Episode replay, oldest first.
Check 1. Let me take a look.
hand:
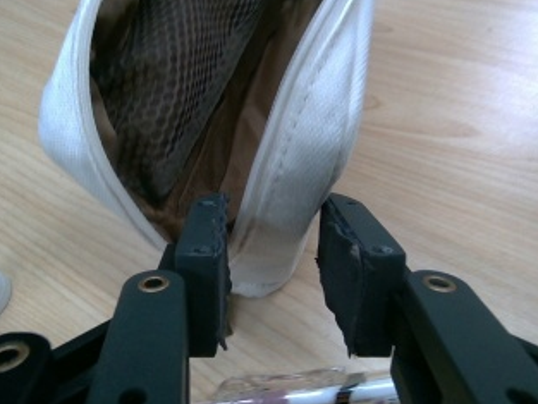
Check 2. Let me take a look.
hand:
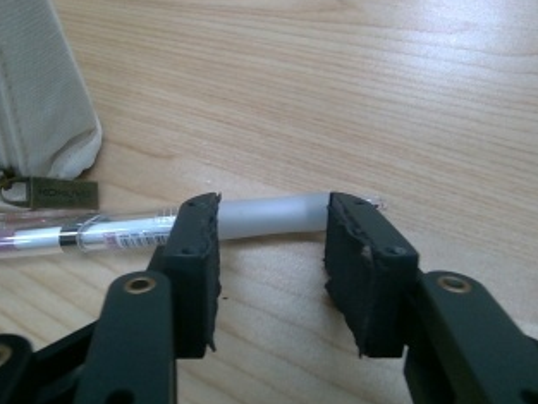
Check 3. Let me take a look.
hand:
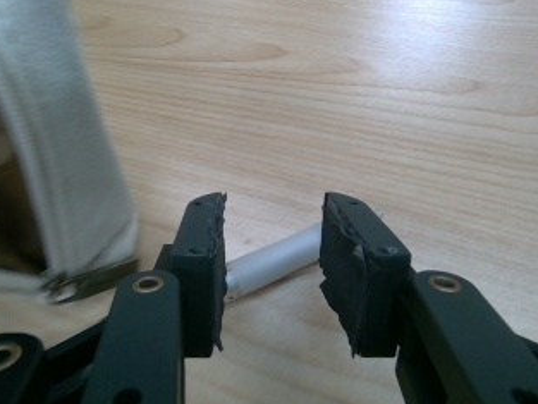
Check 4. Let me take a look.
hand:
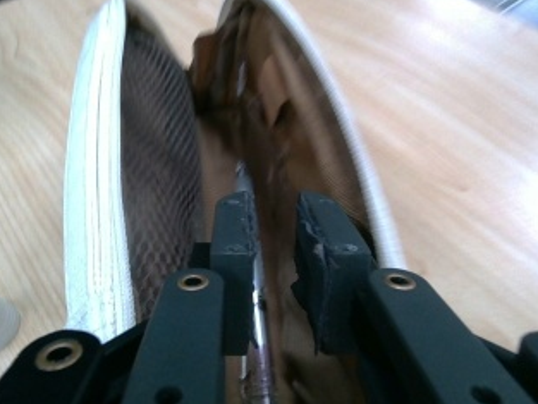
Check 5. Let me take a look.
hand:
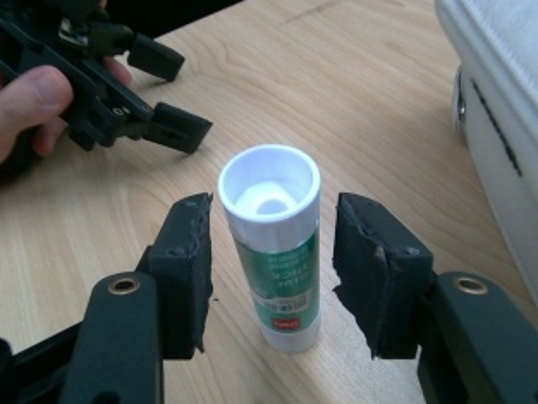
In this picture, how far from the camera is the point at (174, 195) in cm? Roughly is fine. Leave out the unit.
22

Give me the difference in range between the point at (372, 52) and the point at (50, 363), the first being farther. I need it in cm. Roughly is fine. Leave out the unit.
23

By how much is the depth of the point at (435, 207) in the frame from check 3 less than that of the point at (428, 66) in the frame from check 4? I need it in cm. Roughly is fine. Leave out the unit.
16

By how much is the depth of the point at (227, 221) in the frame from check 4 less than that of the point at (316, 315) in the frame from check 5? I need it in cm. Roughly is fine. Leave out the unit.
5

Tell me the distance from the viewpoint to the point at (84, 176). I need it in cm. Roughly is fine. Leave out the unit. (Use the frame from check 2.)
13

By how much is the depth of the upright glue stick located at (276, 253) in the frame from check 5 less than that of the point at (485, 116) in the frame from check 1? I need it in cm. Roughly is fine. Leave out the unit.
10

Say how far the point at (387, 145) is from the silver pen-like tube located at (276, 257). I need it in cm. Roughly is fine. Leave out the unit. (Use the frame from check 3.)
7

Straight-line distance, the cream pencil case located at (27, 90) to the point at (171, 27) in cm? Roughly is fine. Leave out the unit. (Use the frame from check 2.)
9

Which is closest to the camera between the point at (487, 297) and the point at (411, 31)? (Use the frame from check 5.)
point at (487, 297)

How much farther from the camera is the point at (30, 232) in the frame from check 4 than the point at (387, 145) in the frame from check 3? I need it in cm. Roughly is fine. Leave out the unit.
6

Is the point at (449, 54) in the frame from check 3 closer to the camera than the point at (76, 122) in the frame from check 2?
No.

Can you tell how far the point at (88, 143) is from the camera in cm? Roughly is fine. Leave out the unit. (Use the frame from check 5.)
22

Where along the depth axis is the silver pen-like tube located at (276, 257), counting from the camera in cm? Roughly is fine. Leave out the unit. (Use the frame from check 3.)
12

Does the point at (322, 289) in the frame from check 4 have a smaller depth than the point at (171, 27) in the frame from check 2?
Yes.

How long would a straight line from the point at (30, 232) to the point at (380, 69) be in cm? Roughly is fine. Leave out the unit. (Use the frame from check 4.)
27

